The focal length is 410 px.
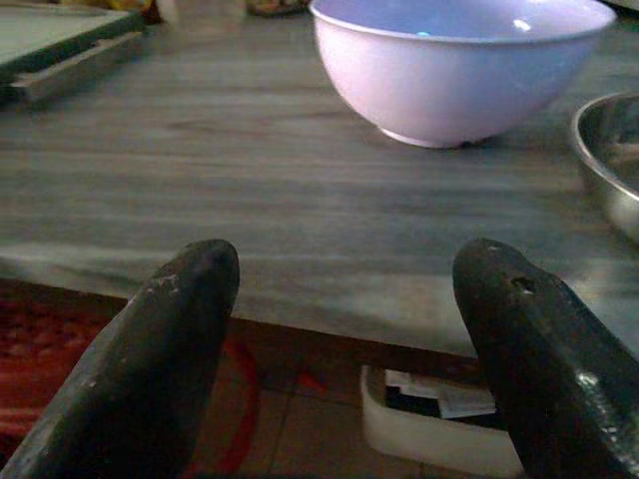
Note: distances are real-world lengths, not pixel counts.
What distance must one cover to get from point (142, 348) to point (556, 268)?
0.465 feet

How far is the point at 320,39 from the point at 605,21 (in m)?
0.136

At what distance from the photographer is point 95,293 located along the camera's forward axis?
14.9 cm

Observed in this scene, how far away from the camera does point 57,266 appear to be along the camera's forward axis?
0.151 meters

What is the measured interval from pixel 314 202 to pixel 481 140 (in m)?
0.105

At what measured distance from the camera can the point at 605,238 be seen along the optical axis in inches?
6.29

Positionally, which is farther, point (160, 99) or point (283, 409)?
point (283, 409)

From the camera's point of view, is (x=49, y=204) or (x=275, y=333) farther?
(x=49, y=204)

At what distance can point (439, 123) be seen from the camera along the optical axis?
0.597 feet

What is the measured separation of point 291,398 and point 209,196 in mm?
763

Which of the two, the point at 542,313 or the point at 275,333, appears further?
the point at 275,333

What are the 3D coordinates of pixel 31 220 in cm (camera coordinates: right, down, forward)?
(-12.5, -0.8, 16.9)

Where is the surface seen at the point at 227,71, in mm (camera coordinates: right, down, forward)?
(-77, -130, 312)

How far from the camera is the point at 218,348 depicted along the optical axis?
0.085m

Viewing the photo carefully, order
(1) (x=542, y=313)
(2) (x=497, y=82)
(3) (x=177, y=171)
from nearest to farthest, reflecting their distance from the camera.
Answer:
(1) (x=542, y=313)
(2) (x=497, y=82)
(3) (x=177, y=171)

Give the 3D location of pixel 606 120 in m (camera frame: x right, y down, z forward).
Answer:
(0.131, -0.056, 0.189)

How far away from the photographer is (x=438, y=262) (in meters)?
0.150

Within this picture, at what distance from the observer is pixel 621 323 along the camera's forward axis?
13.0 cm

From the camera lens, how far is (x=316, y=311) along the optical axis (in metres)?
0.135

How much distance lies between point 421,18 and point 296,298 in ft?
0.661

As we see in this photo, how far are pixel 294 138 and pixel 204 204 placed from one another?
7.1 cm

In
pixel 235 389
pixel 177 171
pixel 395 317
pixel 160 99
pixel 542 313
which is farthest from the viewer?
pixel 235 389

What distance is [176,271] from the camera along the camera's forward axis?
0.078 m
